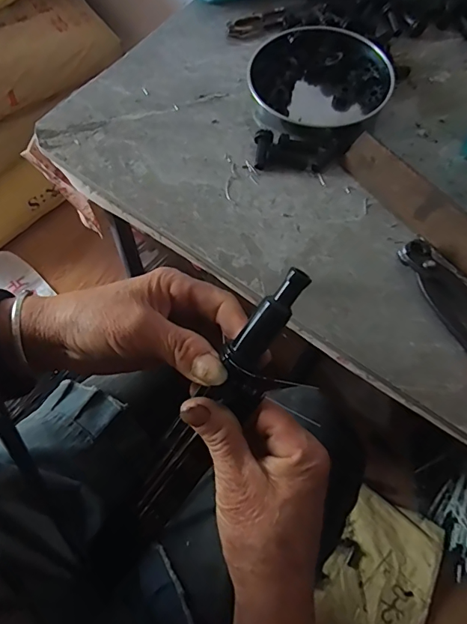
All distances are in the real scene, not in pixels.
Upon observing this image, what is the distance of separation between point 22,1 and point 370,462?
1.391 m

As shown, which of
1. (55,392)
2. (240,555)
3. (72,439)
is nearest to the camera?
(240,555)

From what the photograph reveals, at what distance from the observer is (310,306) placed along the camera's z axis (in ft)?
1.215

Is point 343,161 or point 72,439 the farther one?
point 72,439

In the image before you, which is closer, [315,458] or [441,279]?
[315,458]

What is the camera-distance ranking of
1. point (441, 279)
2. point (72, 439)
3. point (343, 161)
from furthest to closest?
point (72, 439), point (343, 161), point (441, 279)

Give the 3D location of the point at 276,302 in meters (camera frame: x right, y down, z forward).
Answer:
(0.023, -0.006, 0.251)

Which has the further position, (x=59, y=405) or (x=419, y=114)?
(x=59, y=405)

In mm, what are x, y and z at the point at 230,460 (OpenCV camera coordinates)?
(-3, 81, 255)

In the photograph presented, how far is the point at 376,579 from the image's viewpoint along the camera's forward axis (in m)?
1.014

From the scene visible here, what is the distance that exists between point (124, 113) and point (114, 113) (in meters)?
0.010

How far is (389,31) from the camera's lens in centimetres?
51.3

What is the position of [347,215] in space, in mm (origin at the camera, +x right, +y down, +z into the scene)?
(102, -88, 409)

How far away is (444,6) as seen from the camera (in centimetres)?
52.6

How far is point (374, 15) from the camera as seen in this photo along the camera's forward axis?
51.6 centimetres

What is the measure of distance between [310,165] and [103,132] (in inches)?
8.25

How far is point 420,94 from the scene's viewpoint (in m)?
0.481

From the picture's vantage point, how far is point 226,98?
466 millimetres

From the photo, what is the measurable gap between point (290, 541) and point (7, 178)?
1193mm

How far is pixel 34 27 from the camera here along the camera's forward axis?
3.310 feet

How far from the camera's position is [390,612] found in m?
0.992

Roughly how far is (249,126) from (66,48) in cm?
87.7

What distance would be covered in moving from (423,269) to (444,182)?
0.109 metres
